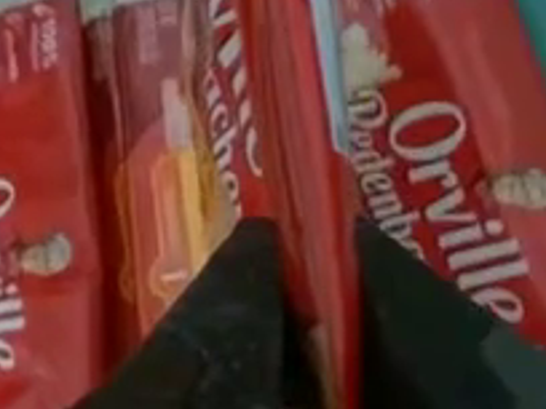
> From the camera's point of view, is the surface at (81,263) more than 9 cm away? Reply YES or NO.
YES
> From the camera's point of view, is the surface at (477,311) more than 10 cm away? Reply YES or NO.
NO
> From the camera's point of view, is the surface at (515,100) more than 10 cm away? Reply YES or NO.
YES
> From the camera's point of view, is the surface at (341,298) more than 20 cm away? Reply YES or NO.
NO
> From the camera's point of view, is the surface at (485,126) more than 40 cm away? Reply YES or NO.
NO
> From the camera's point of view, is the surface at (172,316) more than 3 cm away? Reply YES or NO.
YES
